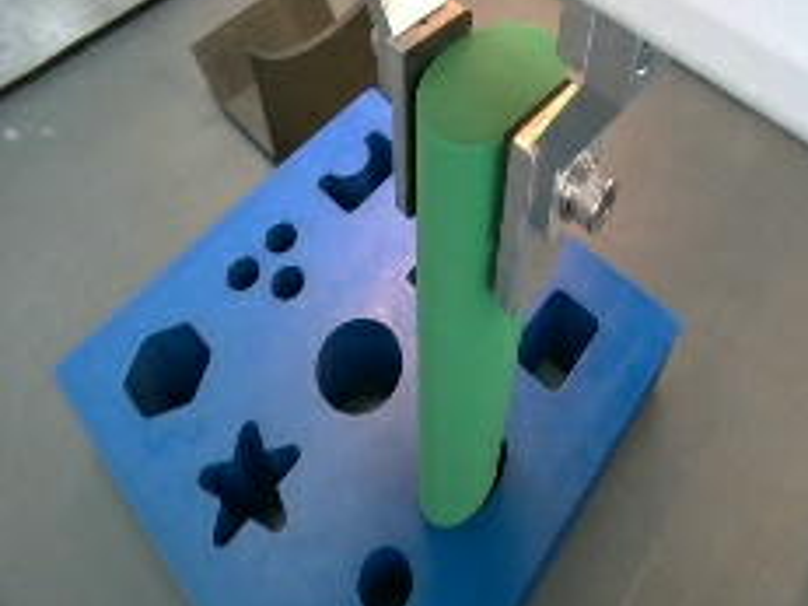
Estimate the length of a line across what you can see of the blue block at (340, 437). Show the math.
Real size ~ 22.9 cm
Edge pixels: (146, 292), (533, 581)
Apparent size = sqrt((533 - 146)**2 + (581 - 292)**2) = 483 px
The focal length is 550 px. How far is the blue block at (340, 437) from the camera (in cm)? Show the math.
Depth = focal length * real size / apparent size = 550 * 22.9 / 483 = 26.1 cm
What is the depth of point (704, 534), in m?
0.28
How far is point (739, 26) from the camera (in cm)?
6.8
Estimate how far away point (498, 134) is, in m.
0.12
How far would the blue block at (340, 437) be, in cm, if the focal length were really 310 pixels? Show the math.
Depth = focal length * real size / apparent size = 310 * 22.9 / 483 = 14.7 cm
